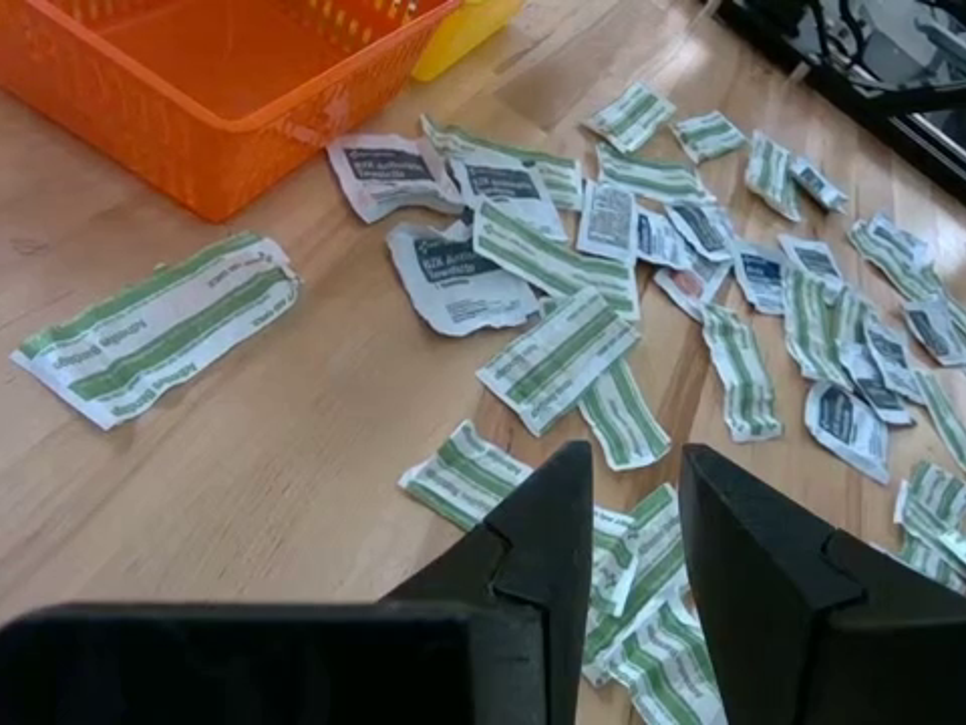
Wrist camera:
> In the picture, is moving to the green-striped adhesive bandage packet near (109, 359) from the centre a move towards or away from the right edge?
away from
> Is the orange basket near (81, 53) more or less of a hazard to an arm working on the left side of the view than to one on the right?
more
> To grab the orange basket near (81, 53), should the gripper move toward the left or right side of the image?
left
